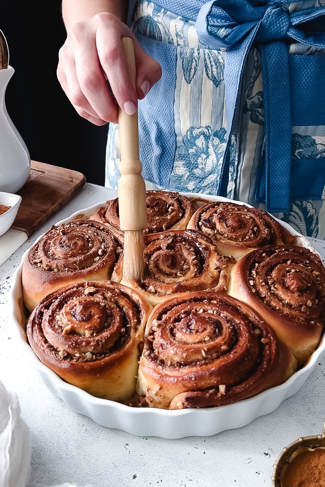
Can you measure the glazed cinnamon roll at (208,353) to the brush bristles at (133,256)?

roughly 10.3 centimeters

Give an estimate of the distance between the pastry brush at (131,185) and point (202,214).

Looks like 12.0 centimeters.

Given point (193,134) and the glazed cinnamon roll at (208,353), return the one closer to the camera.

The glazed cinnamon roll at (208,353) is the nearer one.

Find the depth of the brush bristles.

The camera is 55.5 centimeters from the brush bristles.

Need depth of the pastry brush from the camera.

I'd say 53.5 centimeters.

